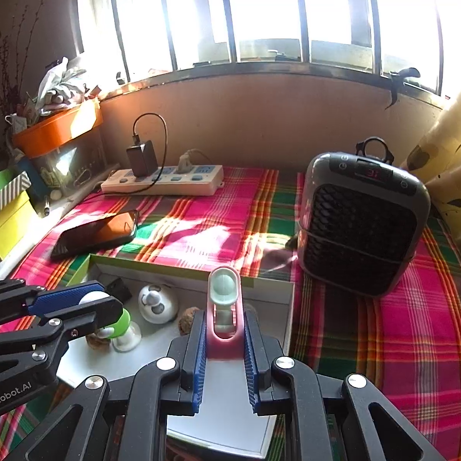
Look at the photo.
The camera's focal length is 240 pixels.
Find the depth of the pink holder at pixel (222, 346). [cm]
10.2 centimeters
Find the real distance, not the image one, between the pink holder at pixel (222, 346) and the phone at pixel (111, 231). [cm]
29.9 centimeters
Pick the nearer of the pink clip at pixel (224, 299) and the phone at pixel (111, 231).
the pink clip
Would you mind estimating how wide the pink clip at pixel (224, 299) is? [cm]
1.8 centimeters
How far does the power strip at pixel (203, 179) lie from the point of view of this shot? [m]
0.381 meters
